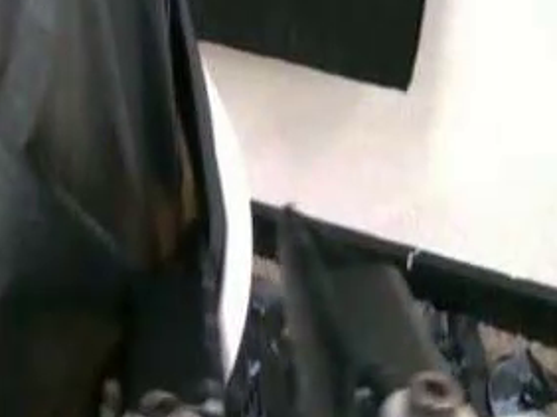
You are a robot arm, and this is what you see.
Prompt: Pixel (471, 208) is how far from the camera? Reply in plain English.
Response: About 52 cm from the camera.

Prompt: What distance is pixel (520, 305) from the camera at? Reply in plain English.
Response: Its depth is about 56 cm.

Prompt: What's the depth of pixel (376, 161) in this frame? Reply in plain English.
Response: 52 cm.

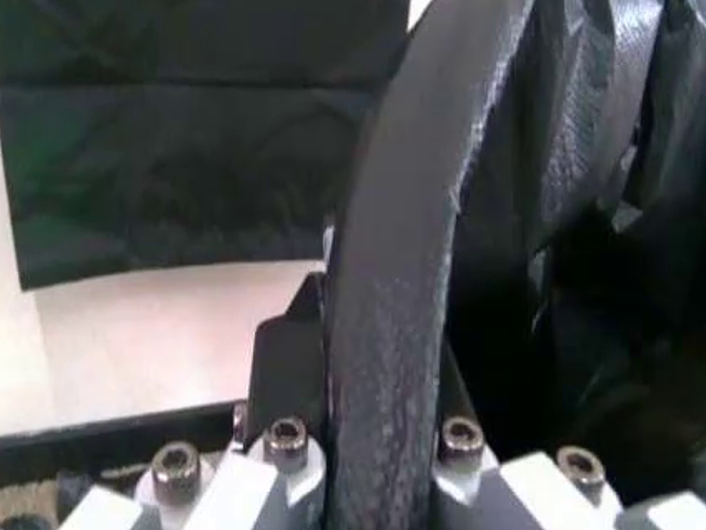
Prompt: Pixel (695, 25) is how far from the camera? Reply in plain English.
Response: About 17 cm from the camera.

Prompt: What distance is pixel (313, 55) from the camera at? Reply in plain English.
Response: Its depth is about 43 cm.

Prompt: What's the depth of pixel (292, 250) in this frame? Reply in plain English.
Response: 49 cm.

